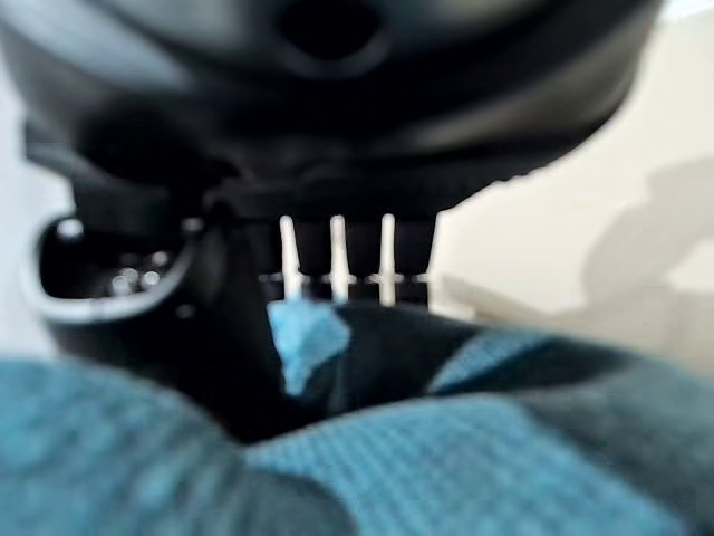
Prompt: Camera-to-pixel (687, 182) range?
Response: 0.202 m.

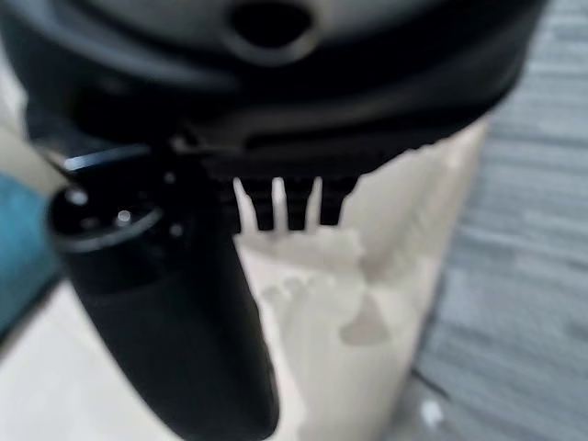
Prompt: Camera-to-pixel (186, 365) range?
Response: 0.079 m.

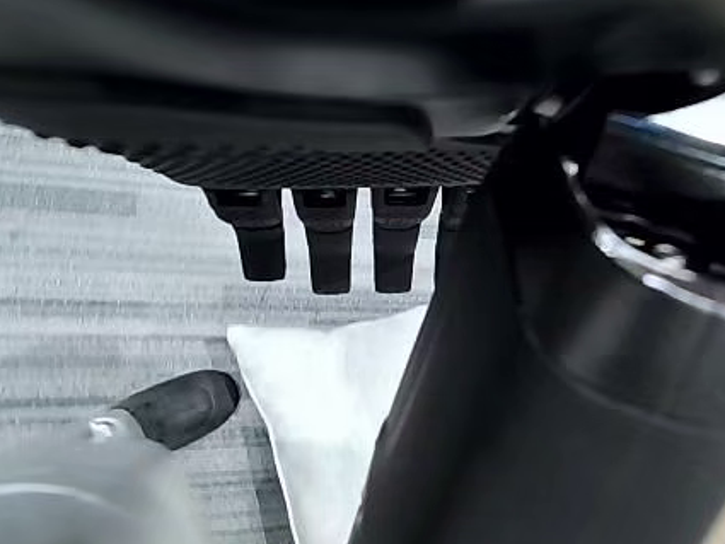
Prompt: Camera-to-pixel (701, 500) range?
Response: 0.061 m.

